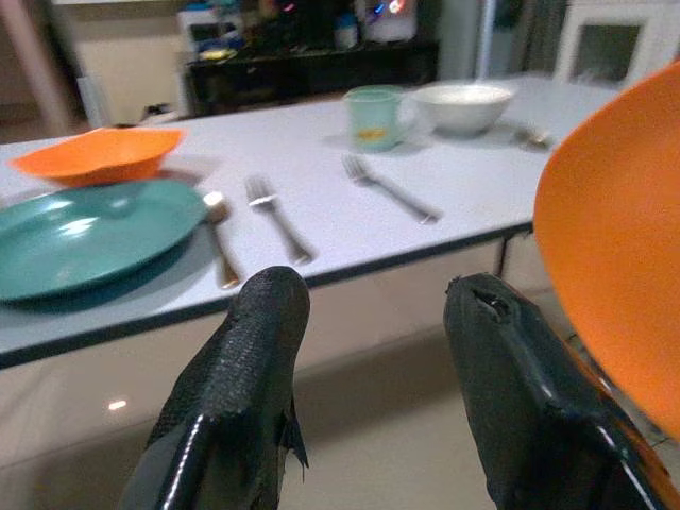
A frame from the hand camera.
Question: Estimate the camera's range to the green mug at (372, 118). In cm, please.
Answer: The green mug at (372, 118) sits about 65.8 cm away.

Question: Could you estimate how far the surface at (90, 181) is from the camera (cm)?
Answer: 49.2 cm or so.

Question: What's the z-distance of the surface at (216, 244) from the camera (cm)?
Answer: Close to 41.8 cm.

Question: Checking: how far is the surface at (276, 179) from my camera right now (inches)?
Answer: Its depth is about 22.5 in.

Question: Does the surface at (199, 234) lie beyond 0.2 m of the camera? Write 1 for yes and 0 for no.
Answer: 1

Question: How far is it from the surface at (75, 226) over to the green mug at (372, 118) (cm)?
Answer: It's about 42.4 cm.

